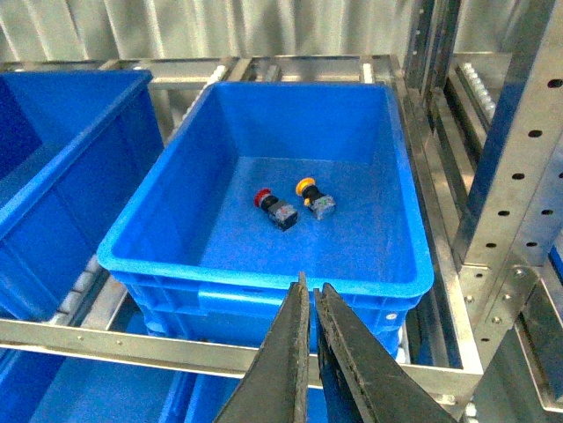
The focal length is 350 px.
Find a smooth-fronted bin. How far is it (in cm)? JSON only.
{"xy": [200, 257], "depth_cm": 54.9}
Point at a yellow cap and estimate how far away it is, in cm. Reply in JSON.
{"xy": [308, 181], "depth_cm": 63.1}
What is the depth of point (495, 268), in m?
0.42
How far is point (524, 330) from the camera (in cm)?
47.1
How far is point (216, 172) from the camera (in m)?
0.66
